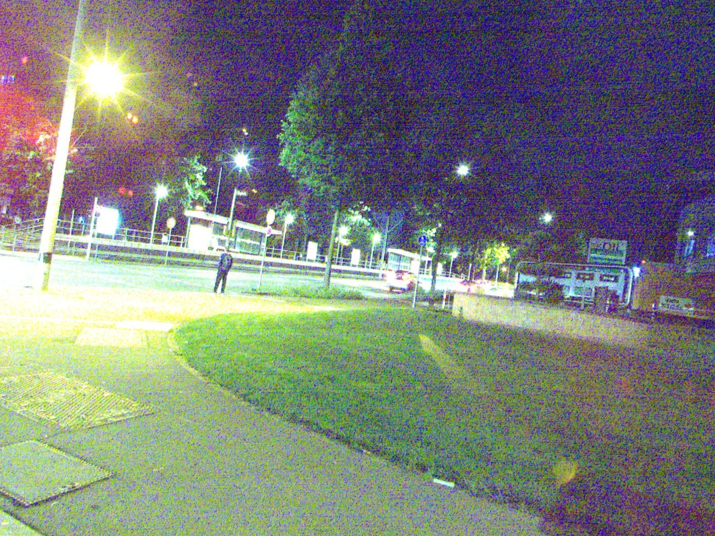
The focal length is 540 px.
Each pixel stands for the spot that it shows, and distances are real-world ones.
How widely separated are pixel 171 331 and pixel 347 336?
332 cm

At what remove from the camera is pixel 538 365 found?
247 inches

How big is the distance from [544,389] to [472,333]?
1659 millimetres

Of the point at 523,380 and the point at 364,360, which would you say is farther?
the point at 364,360

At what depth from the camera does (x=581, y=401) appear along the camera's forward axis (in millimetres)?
5473

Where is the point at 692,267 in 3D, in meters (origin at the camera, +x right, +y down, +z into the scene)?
(31.24, -0.05, 52.96)

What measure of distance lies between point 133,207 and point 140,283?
1848 inches

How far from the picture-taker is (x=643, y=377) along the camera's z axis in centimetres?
613

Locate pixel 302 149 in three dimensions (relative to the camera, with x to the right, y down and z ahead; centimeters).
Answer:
(-253, -514, 2406)

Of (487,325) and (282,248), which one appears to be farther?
(282,248)

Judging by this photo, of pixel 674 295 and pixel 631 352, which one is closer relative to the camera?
pixel 631 352

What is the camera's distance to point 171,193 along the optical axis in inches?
2268

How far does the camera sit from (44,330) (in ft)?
24.9

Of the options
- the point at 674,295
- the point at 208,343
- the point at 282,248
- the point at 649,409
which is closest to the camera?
the point at 649,409

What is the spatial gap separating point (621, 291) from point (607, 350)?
25.1 meters

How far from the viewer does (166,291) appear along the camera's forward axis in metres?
17.8

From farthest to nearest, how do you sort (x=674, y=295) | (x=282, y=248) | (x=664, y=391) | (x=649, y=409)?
1. (x=282, y=248)
2. (x=674, y=295)
3. (x=664, y=391)
4. (x=649, y=409)

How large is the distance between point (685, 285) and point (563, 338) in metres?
59.4

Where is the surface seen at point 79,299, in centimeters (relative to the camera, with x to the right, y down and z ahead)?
(-644, 70, 1198)

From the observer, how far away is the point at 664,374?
20.7ft

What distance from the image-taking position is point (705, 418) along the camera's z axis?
17.3 ft

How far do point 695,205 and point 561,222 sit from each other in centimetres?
1211

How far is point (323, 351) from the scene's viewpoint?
22.3 ft
